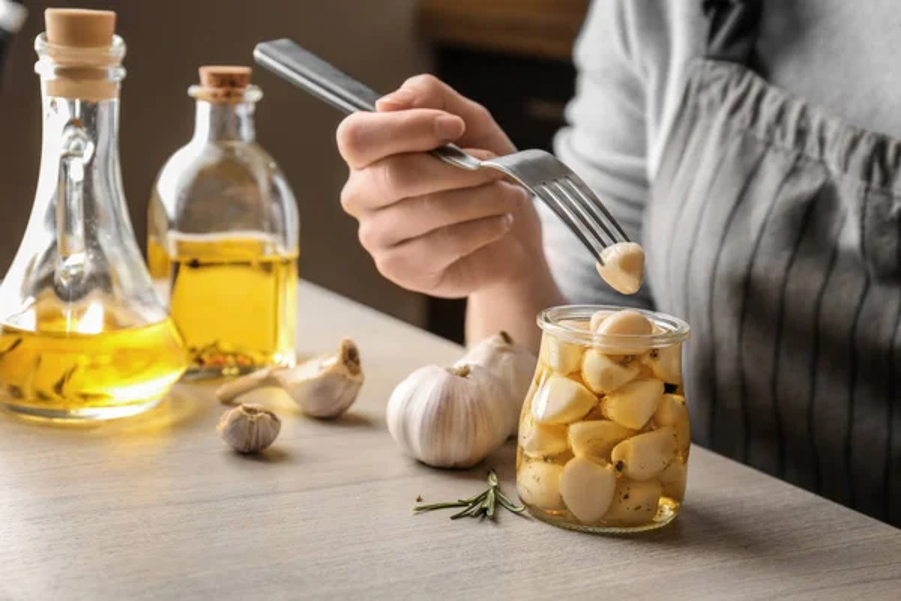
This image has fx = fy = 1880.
1. Tell me how wide the glass jar at (226, 235) is. Round it.
8 cm
2. Width of the jar of pickled garlic at (604, 419) please. Round it.
7 cm
3. Next: overall length of the glass jar at (226, 235). Round it.
16 cm
4. Estimate how far from the lens the jar of pickled garlic at (604, 419) is. Round it.
77 cm
5. What's the biggest dimension of the rosemary sprig on table at (478, 502)? Round it.
5 cm
